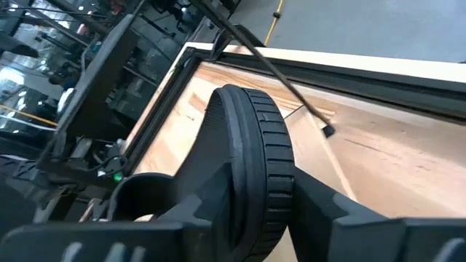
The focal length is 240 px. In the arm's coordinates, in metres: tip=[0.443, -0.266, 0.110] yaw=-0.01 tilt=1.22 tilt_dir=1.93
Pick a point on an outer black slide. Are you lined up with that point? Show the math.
Outer black slide: pixel (244, 175)
Going straight down, the gripper lands at: (362, 230)
Offset right in the image ≈ 0.008 m (measured parallel to the ground, though from here the point appears left of the landing spot)
Offset up in the image ≈ -0.013 m (measured parallel to the ground, though from here the point appears above the landing spot)
Image right, in the arm's axes = (cos(yaw), sin(yaw)) = (cos(-0.01), sin(-0.01)) = (1.000, -0.010)
Image up, in the arm's axes = (-sin(yaw), cos(yaw)) = (0.010, 1.000)
Move = offset right × image right + offset up × image up = 0.008 × (1.000, -0.010) + (-0.013) × (0.010, 1.000) = (0.008, -0.013) m
Goal = tip + move = (0.443, -0.266) + (0.008, -0.013) = (0.451, -0.279) m
Distance to move = √(0.008² + (-0.013)²) = 0.015 m
Lined up (within 0.02 m)? 0.015 < 0.02, so yes
